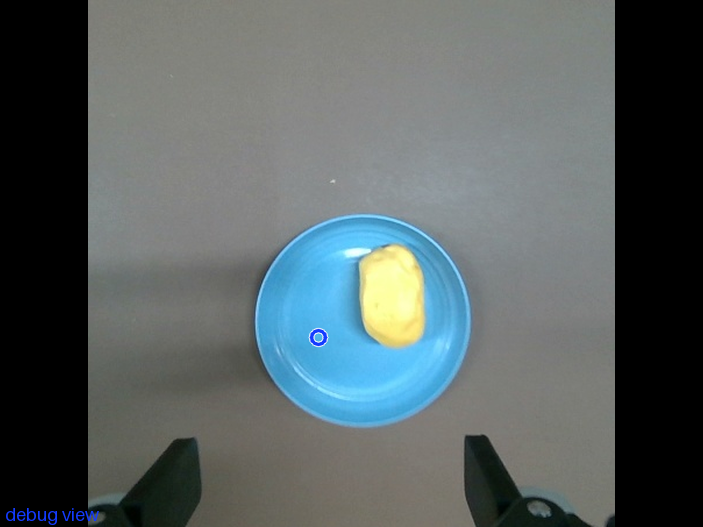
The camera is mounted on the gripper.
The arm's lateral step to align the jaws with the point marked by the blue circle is 0.028 m left.
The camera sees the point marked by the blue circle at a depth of 0.430 m.
